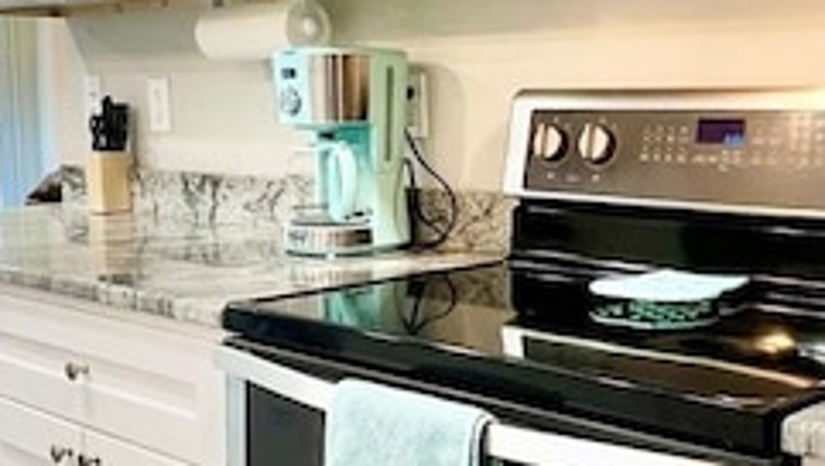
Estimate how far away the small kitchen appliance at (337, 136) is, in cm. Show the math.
Opposite edges: (340, 46), (338, 255)
Physical span ≈ 35.0 cm
Apparent span = √((340 - 338)² + (255 - 46)²) = 209 px
Focal length ≈ 1190 px
Distance from the camera = focal length × physical span / apparent span = 1190 × 35.0 / 209 = 199.3 cm
